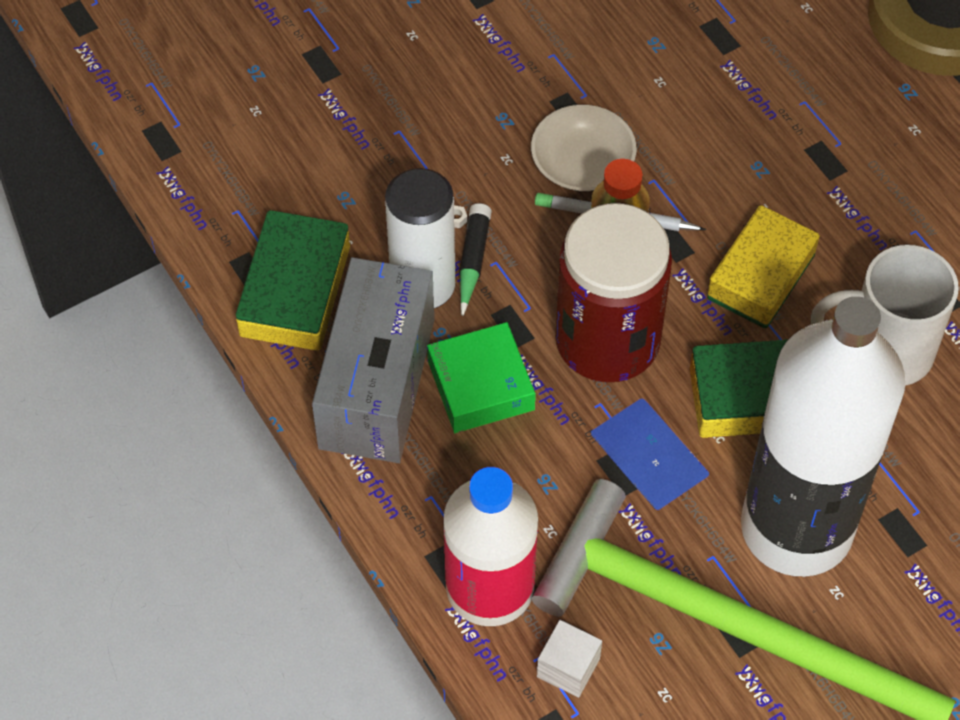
(1) Guess how far the mug at (908, 296) is from the lens. Use meters.
Solution: 1.76m
(2) Estimate the distance from the camera to the cube at (569, 658). Use meters.
Solution: 1.60m
(3) How far apart, point to point, are the sponge at (762, 267) and the cube at (569, 658) in meters?
Solution: 0.38m
(4) How far is the box at (374, 360) away from the mug at (908, 296) in meters?
Solution: 0.44m
(5) Estimate how far pixel (417, 306) lies from pixel (181, 696) in the physical scene. Use meters.
Solution: 0.92m
(6) How much distance separates the camera from pixel (126, 532) in meters?
Solution: 2.57m
